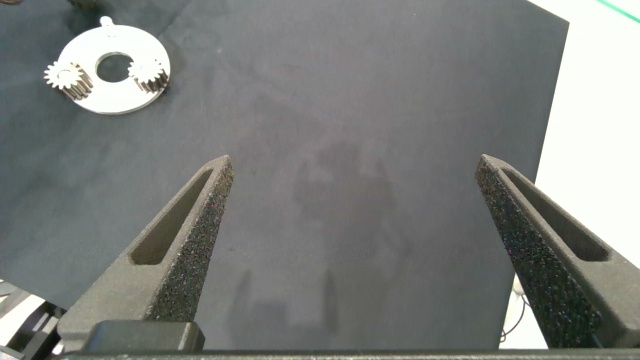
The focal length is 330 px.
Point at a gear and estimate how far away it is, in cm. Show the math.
Location: (67, 78)
Endpoints: (61, 91), (78, 65)
Apparent span = sqrt((78 - 61)**2 + (91 - 65)**2) = 31 px
True span ~ 4.0 cm
Distance = focal length * true span / apparent span = 330 * 4.0 / 31 = 42.6 cm
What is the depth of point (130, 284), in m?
0.072
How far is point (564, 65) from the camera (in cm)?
60.0
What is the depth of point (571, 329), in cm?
7.6
